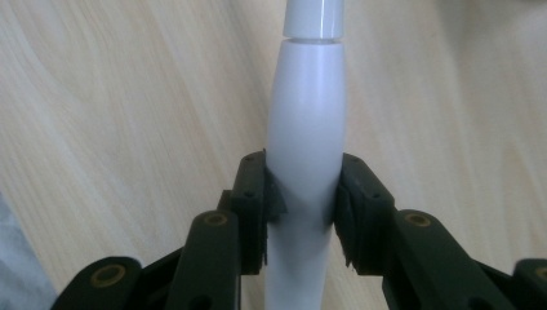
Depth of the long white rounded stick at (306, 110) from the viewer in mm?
77
